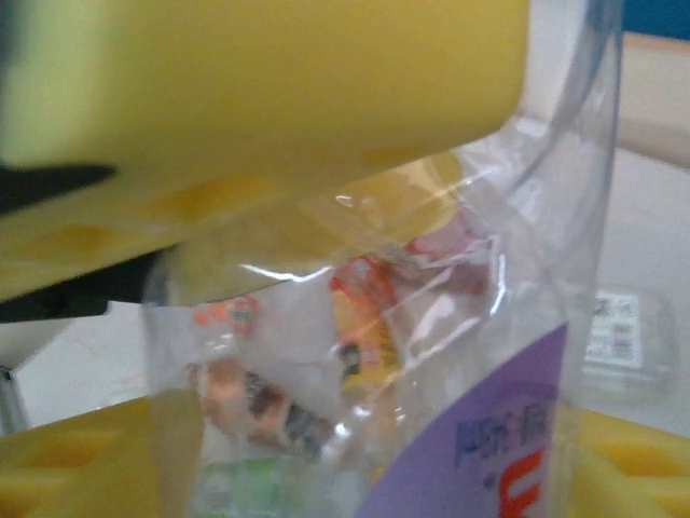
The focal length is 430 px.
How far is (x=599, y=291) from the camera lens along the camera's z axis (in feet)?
1.13

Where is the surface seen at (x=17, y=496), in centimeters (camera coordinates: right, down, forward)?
(-4.6, 3.4, 6.0)

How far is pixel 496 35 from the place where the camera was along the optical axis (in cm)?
3.5

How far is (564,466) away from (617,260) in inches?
16.21

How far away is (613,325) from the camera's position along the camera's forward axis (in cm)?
32.7

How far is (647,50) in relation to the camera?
395 millimetres

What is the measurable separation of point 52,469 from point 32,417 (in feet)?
1.91

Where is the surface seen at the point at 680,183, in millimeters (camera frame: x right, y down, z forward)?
(348, -77, 432)

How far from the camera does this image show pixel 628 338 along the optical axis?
31.9 cm

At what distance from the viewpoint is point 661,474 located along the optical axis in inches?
2.58

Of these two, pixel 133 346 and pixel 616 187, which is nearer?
pixel 616 187

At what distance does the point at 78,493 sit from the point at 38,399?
0.60 m

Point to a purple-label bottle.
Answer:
(485,432)

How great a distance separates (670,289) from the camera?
14.89 inches

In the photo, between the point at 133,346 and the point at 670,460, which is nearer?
the point at 670,460

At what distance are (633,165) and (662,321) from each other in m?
0.22

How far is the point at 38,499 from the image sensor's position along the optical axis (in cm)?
6.0

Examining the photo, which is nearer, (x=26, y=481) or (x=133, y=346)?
(x=26, y=481)
